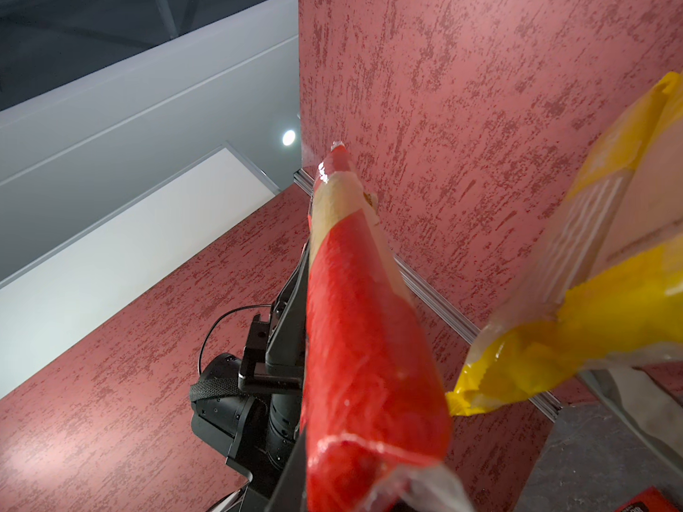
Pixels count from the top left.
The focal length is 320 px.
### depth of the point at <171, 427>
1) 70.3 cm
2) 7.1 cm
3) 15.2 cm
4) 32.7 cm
1) 70.3 cm

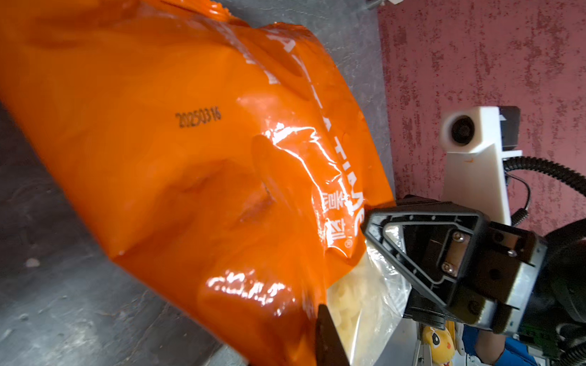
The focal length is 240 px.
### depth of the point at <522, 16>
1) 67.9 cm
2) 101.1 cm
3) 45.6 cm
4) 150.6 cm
3) 45.6 cm

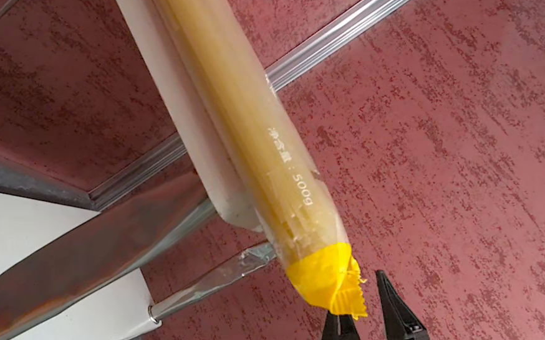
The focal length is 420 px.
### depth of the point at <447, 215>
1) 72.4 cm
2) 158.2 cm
1) 72.4 cm

